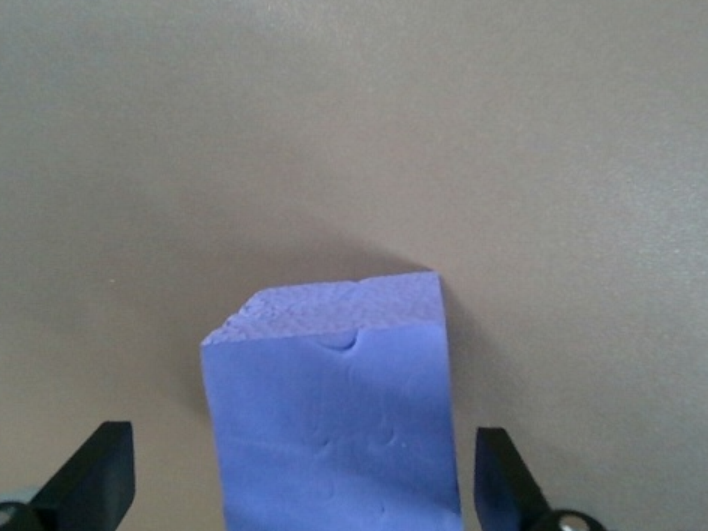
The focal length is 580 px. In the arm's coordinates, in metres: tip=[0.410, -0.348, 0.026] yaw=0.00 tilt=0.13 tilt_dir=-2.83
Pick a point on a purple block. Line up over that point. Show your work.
Purple block: pixel (335, 432)
Where the gripper would land: (305, 455)
Offset right in the picture ≈ 0.012 m
Offset up in the picture ≈ 0.019 m
Picture right, in the arm's axes = (cos(yaw), sin(yaw)) = (cos(0.00), sin(0.00)) = (1.000, 0.000)
Picture up, in the arm's axes = (-sin(yaw), cos(yaw)) = (0.000, 1.000)
Move = offset right × picture right + offset up × picture up = 0.012 × (1.000, 0.000) + 0.019 × (0.000, 1.000) = (0.012, 0.019) m
Target = tip + move = (0.410, -0.348) + (0.012, 0.019) = (0.422, -0.329) m
Length of the move = √(0.012² + 0.019²) = 0.022 m
Lined up before moving (within 0.02 m)? 0.022 ≥ 0.02, so no
